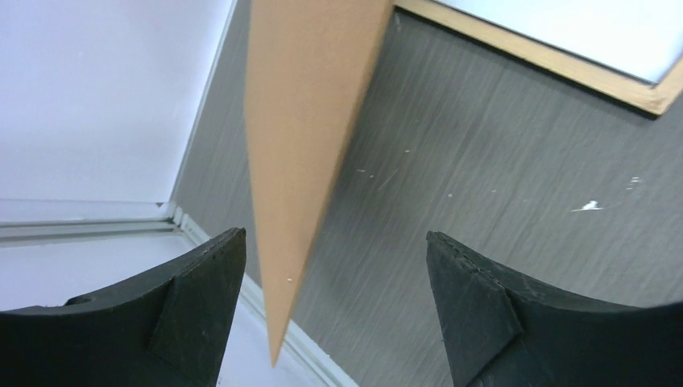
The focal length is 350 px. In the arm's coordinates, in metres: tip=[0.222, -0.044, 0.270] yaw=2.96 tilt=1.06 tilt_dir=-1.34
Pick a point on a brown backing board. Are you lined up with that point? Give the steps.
Brown backing board: at (651, 98)
Going straight down, the gripper lands at: (482, 223)
Offset right in the image ≈ 0.135 m
Offset up in the image ≈ 0.102 m
Image right, in the arm's axes = (cos(yaw), sin(yaw)) = (cos(2.96), sin(2.96)) = (-0.984, 0.181)
Image up, in the arm's axes = (-sin(yaw), cos(yaw)) = (-0.181, -0.984)
Move = offset right × image right + offset up × image up = 0.135 × (-0.984, 0.181) + 0.102 × (-0.181, -0.984) = (-0.151, -0.076) m
Target = tip + move = (0.222, -0.044) + (-0.151, -0.076) = (0.071, -0.120) m
Distance to move = √((-0.151)² + (-0.076)²) = 0.169 m
Lined up (within 0.02 m)? 0.169 ≥ 0.02, so no
